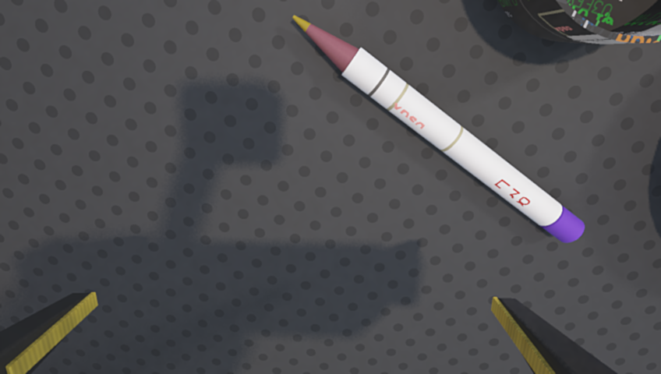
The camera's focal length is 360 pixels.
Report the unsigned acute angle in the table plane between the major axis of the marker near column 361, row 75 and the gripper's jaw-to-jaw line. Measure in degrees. 35
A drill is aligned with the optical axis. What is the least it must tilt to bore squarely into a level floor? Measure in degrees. 21
